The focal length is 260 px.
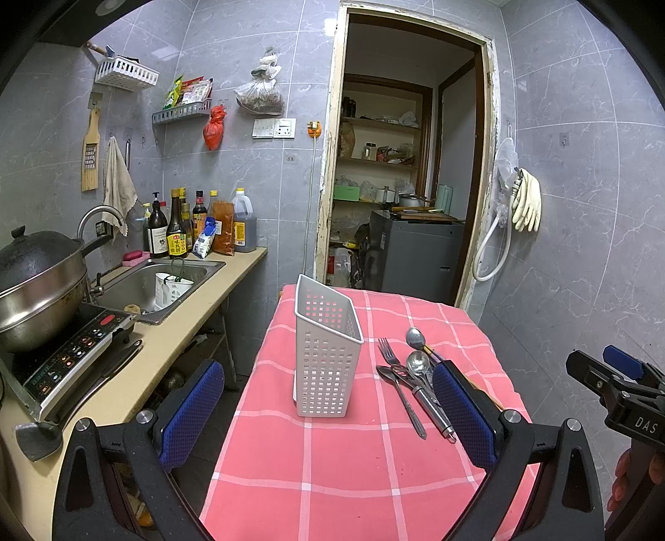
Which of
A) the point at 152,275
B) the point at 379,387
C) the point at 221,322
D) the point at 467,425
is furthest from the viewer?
the point at 221,322

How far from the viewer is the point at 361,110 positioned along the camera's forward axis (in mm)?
1877

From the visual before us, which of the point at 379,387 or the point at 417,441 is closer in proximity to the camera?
the point at 417,441

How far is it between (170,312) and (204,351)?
1.576ft

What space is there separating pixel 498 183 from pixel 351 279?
4.614 feet

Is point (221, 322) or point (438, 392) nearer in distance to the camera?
point (438, 392)

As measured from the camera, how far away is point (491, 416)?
0.210ft

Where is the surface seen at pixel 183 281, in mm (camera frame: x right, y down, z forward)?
(-494, -27, 769)

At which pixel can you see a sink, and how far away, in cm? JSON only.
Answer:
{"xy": [154, 283], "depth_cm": 78.0}

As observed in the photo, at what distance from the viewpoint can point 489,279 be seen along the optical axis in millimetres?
1045

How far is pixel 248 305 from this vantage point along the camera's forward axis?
3.779ft

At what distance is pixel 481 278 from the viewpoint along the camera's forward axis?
97.4cm

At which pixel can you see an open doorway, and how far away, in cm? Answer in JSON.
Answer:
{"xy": [403, 187], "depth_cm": 202.6}

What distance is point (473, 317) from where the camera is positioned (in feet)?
3.745

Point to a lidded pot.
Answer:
(38, 275)

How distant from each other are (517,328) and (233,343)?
1.332 m

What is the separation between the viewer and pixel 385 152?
2025 mm

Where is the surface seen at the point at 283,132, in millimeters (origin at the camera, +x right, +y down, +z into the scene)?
(-176, -613, 851)

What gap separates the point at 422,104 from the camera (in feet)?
5.657

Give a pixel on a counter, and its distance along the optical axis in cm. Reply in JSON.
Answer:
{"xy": [175, 333], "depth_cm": 44.7}

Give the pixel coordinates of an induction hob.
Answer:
(71, 354)

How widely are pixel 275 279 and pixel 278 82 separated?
2.806 ft

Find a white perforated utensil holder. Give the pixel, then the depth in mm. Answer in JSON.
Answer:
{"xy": [326, 354], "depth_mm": 277}
